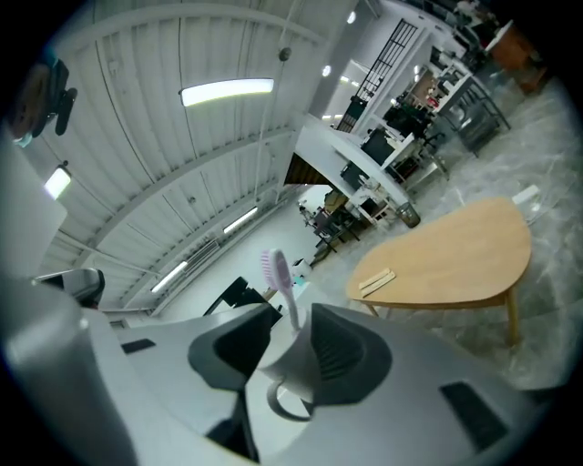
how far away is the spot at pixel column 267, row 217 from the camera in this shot Roughly 512 cm from the viewpoint.
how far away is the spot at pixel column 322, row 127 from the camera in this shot Roughly 223 cm from the viewpoint.
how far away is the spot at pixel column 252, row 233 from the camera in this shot Roughly 479 cm from the viewpoint.
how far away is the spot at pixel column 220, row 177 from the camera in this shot Roughly 248 cm from the viewpoint.
